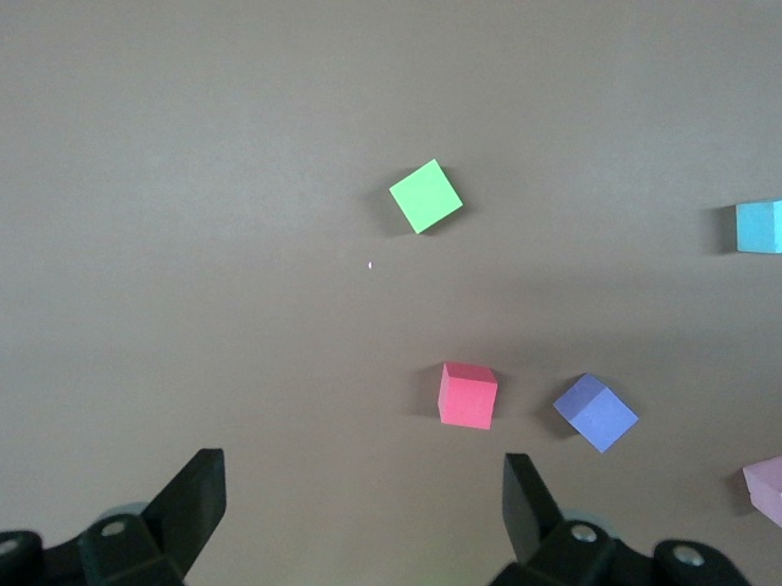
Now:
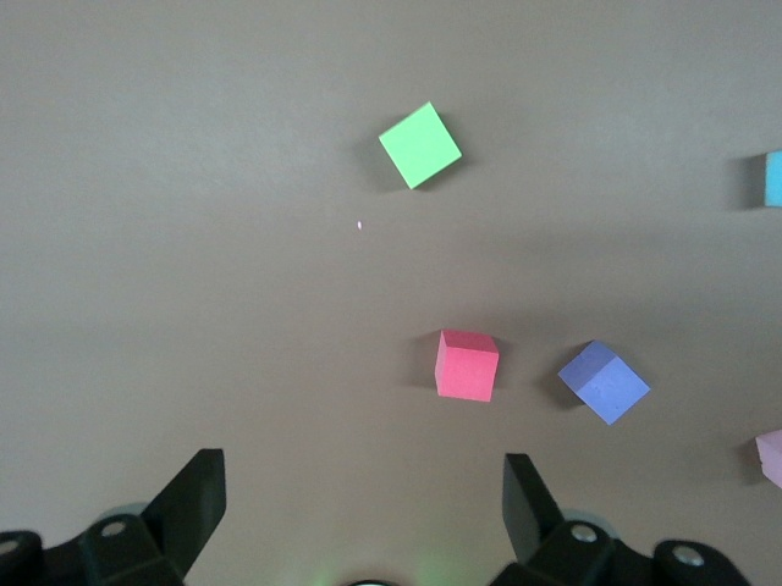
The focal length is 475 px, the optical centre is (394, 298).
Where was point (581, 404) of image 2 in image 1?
[574, 434]
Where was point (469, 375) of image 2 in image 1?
[470, 404]
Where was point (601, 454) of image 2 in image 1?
[596, 483]
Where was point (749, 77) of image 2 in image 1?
[716, 139]
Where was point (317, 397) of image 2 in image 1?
[327, 424]
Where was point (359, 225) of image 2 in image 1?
[370, 265]
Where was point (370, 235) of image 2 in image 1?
[380, 274]
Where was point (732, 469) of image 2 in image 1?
[721, 499]
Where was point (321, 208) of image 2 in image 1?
[336, 249]
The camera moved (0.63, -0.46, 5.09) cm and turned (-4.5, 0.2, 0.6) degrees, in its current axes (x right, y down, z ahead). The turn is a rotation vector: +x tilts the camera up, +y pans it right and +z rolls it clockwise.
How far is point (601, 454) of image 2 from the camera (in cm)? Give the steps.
In image 1: (596, 483)
Lens distortion: small
With the camera's turn undone = (596, 483) rotated by (4.5, -0.2, -0.6) degrees = (590, 439)
Parallax in y = 439 - 454 = -15 px
Pixels from centre = 439 - 298 = 141 px
Depth = (focal length * move down - pixels from centre * move ahead) / parallax = (475 * (-0.46) - 141 * 5.09) / (-15) = (-218.5 - 717.69) / (-15) = -936.19 / (-15) = 62.4 cm
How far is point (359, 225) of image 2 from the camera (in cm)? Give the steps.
In image 1: (370, 265)
Lens distortion: small
With the camera's turn undone = (370, 265) rotated by (4.5, -0.2, -0.6) degrees = (368, 227)
Parallax in x = 368 - 359 = 9 px, too small to triangulate
Estimated depth ≈ 55.1 cm
